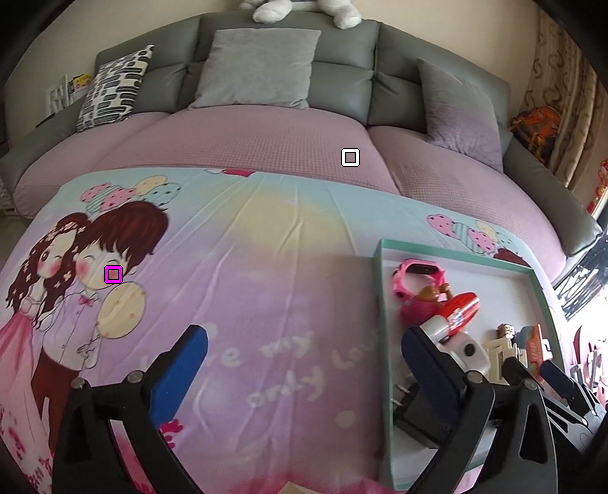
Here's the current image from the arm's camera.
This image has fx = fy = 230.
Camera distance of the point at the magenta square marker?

7.7 inches

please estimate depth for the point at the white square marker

17.3 inches

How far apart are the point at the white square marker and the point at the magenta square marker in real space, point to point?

17.9 inches

